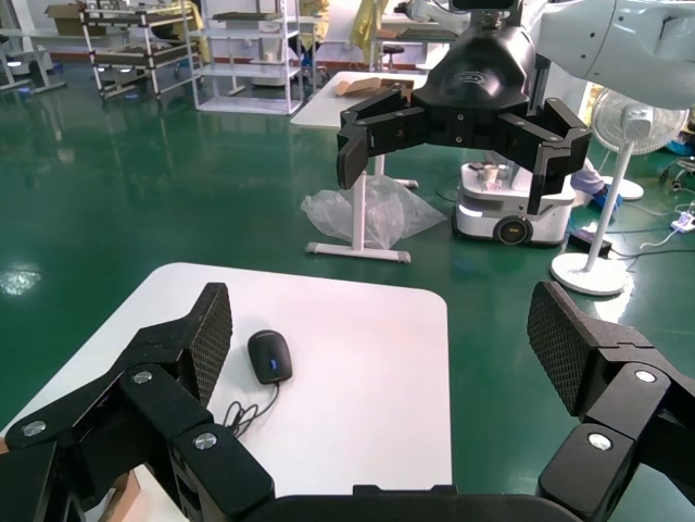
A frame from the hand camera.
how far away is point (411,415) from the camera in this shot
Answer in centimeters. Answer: 61.1 cm from the camera.
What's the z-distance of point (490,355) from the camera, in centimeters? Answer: I'd estimate 133.5 cm.
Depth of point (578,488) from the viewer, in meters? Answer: About 0.075 m from the camera.
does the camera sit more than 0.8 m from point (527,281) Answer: Yep
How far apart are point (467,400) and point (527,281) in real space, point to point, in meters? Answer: 0.634 m or so.
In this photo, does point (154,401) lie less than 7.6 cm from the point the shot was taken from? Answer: Nope
